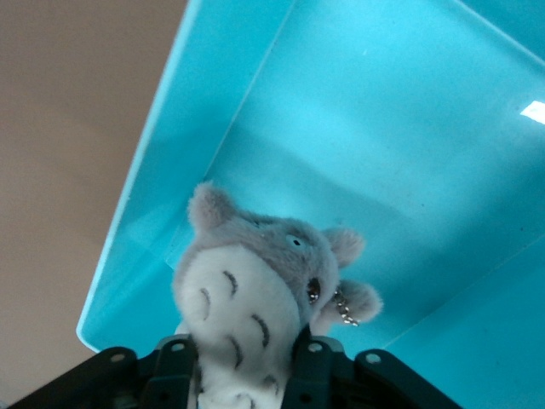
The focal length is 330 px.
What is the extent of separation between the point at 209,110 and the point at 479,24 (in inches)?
6.06

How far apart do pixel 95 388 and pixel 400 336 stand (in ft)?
0.855

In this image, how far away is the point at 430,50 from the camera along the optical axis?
0.615ft

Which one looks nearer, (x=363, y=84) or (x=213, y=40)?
(x=213, y=40)

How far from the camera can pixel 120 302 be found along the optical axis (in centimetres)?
27.8

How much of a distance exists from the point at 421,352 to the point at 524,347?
0.083 m

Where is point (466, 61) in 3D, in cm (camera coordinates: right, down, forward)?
(10.8, -8.3, 18.5)

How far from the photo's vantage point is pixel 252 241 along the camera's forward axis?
13.5cm

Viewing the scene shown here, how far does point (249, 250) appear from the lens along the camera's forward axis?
5.11 inches

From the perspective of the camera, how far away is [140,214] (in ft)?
0.659

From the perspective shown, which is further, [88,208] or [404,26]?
[88,208]

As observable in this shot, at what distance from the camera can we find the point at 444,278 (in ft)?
0.829

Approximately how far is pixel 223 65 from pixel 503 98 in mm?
160

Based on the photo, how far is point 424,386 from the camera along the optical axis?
0.318 feet

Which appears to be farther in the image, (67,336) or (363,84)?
(67,336)

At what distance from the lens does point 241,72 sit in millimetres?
194

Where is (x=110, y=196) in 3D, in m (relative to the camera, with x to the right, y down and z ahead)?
(-0.153, -0.011, 0.304)

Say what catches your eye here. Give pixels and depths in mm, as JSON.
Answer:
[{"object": "plush toy", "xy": [256, 282], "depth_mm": 121}]
